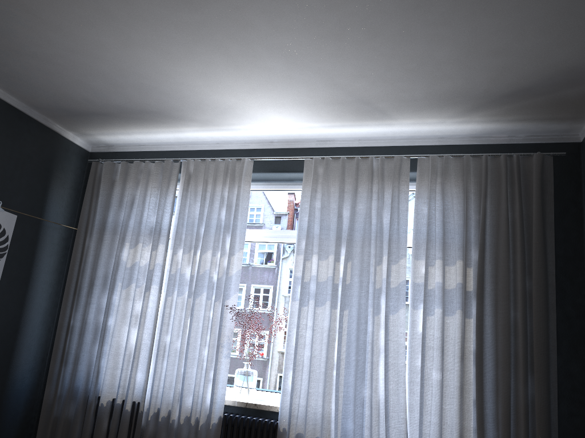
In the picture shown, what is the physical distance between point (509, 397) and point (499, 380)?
0.39ft

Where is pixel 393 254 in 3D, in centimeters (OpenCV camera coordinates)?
(74, 20, 368)

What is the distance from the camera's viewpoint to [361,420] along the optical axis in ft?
11.3

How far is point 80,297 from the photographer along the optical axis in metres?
4.41

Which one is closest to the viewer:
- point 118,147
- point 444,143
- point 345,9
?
point 345,9

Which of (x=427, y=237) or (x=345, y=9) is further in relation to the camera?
(x=427, y=237)

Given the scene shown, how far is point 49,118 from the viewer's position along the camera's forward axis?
14.4 ft

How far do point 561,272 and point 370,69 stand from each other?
1.95 m

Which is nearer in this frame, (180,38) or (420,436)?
(180,38)

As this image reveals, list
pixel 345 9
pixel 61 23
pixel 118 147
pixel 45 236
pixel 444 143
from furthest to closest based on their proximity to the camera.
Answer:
pixel 118 147 > pixel 45 236 > pixel 444 143 > pixel 61 23 > pixel 345 9

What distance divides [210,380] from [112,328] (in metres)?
1.01

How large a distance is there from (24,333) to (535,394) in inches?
155

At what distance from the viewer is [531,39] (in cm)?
272

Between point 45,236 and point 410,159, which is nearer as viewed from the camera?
point 410,159

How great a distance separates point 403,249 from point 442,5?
1.75 meters

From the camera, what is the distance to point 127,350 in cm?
412

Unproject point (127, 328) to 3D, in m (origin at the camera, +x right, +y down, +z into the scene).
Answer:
(-1.37, 0.84, 4.22)

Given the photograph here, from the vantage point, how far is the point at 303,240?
3.94 meters

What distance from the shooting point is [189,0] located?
2.67 meters

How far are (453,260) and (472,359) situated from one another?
2.23ft

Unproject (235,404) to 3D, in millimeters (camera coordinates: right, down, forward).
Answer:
(-441, 1366, 3892)

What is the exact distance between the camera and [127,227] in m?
4.45

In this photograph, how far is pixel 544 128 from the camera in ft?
12.1
